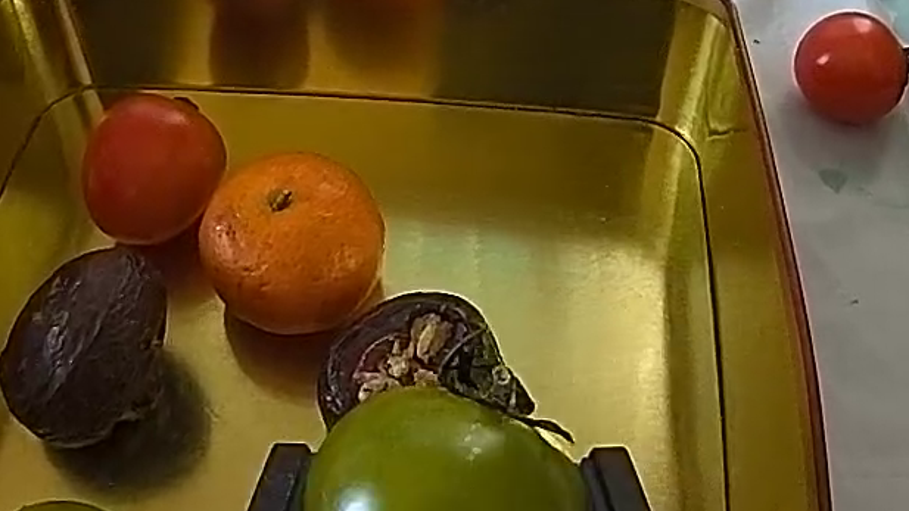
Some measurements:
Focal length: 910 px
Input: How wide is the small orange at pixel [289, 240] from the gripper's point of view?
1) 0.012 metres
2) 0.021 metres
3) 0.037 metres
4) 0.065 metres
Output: 3)
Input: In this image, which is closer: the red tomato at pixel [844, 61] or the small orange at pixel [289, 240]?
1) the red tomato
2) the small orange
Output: 2)
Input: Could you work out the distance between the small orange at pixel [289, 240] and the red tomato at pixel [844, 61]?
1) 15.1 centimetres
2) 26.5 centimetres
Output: 1)
